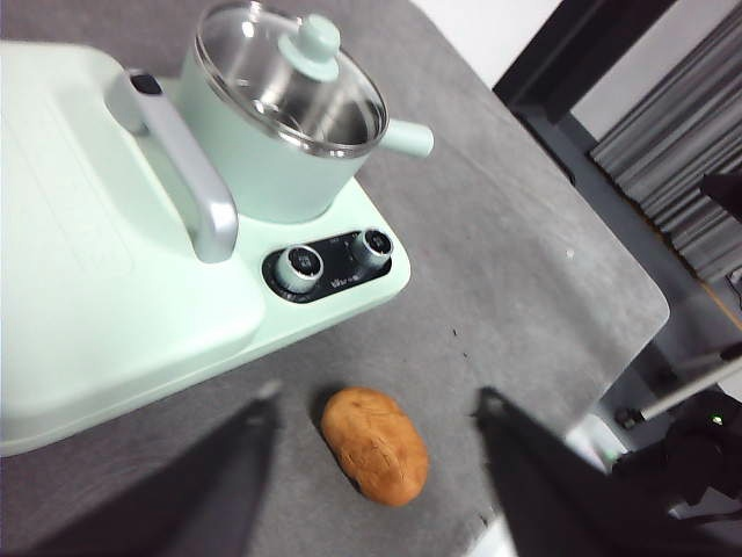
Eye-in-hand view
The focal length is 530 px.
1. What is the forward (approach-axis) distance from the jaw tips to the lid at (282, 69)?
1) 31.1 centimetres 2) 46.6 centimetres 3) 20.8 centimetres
1
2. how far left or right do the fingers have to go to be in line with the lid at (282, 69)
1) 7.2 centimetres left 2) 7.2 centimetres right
1
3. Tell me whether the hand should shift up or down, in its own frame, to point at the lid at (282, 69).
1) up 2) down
1
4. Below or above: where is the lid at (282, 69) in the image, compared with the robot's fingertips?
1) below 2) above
2
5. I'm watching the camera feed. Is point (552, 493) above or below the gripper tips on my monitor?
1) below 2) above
1
